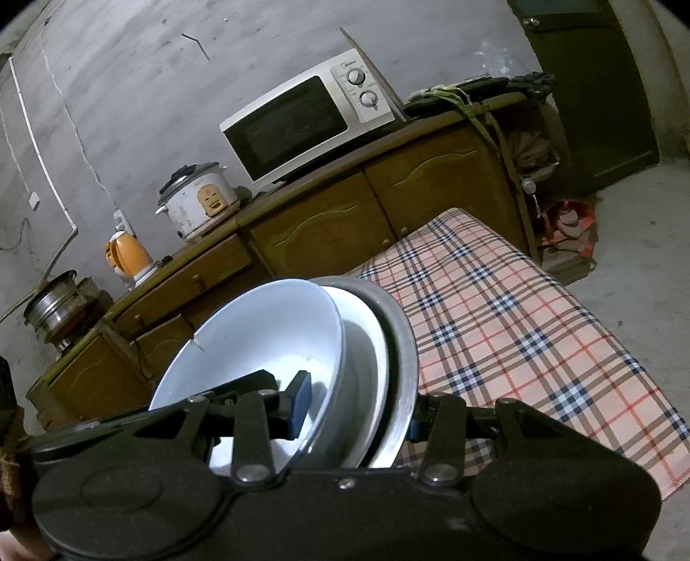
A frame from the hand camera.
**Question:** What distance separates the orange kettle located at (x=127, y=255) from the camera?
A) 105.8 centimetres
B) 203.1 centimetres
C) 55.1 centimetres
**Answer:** A)

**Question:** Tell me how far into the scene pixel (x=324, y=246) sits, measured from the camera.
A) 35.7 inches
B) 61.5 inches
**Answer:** A)

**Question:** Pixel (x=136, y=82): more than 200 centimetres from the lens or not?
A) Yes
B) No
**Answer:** B)

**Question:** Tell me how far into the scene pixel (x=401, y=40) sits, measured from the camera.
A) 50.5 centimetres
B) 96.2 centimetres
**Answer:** B)

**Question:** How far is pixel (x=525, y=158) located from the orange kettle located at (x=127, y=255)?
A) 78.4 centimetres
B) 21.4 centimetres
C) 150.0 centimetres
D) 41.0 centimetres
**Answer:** C)

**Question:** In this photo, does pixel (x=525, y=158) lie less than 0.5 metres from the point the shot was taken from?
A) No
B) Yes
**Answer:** A)

